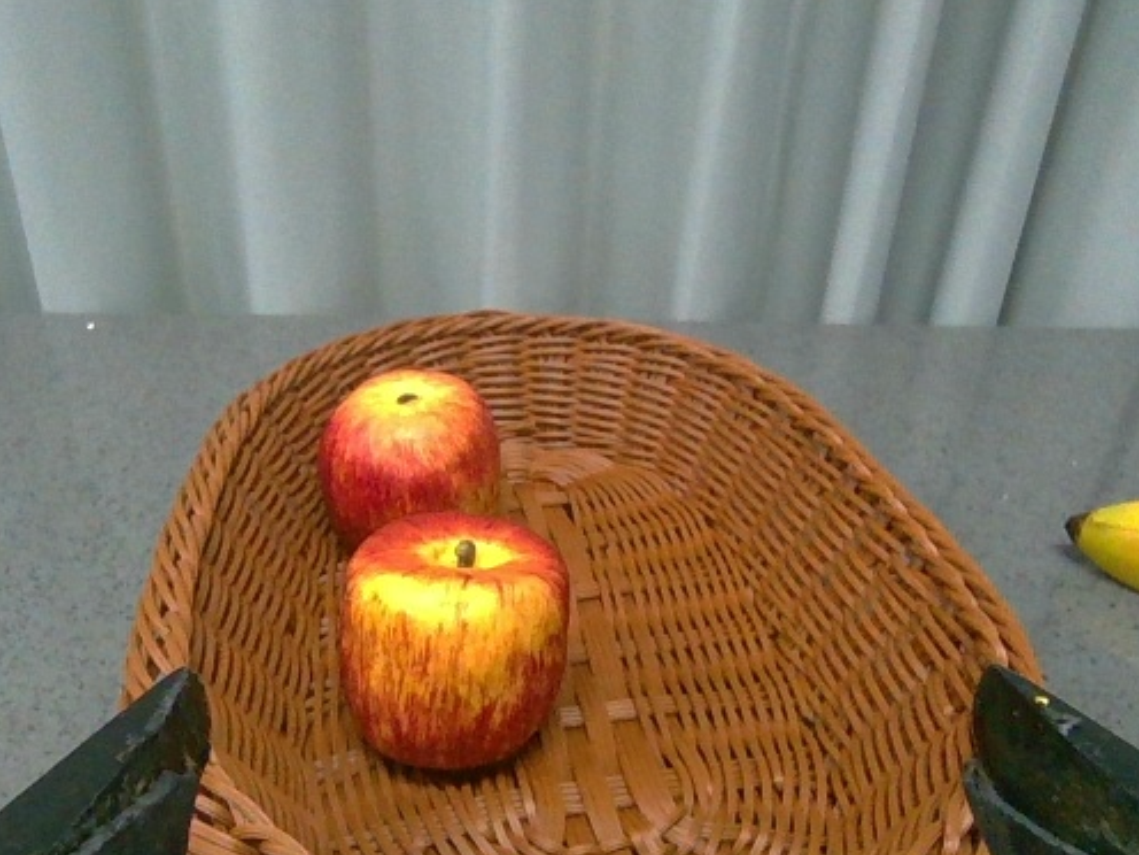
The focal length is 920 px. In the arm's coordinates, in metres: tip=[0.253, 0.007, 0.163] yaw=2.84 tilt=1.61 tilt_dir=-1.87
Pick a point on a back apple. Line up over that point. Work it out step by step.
Back apple: pixel (409, 447)
Where the gripper would land: below the picture
Offset right in the picture ~ -0.036 m
Offset up in the picture ~ 0.220 m
Picture right, in the arm's axes = (cos(yaw), sin(yaw)) = (cos(2.84), sin(2.84)) = (-0.955, 0.297)
Picture up, in the arm's axes = (-sin(yaw), cos(yaw)) = (-0.297, -0.955)
Move = offset right * picture right + offset up * picture up = -0.036 * (-0.955, 0.297) + 0.220 * (-0.297, -0.955) = (-0.031, -0.221) m
Target = tip + move = (0.253, 0.007) + (-0.031, -0.221) = (0.222, -0.214) m
Length of the move = sqrt((-0.031)**2 + (-0.221)**2) = 0.223 m
Lined up before moving (within 0.02 m)? 0.223 >= 0.02, so no
